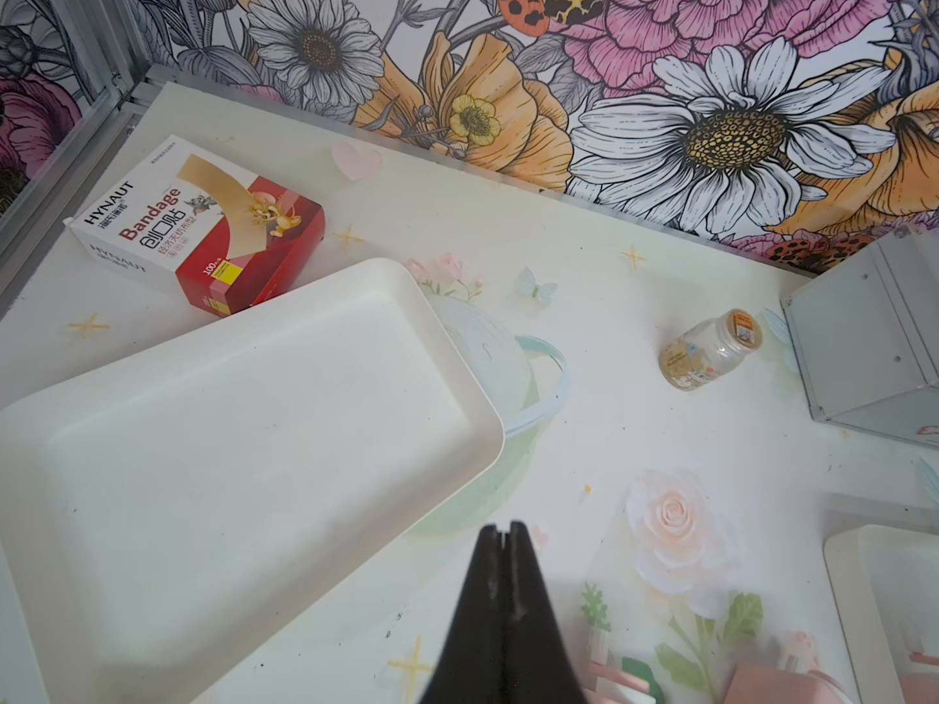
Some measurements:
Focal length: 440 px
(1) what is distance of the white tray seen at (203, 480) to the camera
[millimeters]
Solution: 295 millimeters
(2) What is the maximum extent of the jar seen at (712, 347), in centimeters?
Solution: 10.2 centimeters
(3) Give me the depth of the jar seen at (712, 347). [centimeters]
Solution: 41.4 centimeters
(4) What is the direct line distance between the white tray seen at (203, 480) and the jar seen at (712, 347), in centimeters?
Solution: 42.3 centimeters
